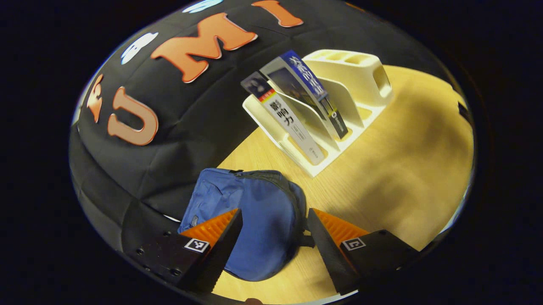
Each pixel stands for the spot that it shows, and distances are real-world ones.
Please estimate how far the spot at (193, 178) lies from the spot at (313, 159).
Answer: About 71.9 cm apart.
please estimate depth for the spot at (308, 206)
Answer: The camera is 25.8 cm from the spot at (308, 206).
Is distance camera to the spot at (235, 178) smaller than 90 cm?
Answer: yep
